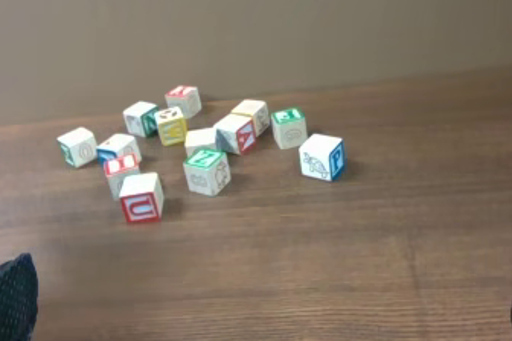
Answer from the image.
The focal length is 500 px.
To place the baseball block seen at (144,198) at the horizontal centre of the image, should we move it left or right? right
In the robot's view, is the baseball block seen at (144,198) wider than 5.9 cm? no
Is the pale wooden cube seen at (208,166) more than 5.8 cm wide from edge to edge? no
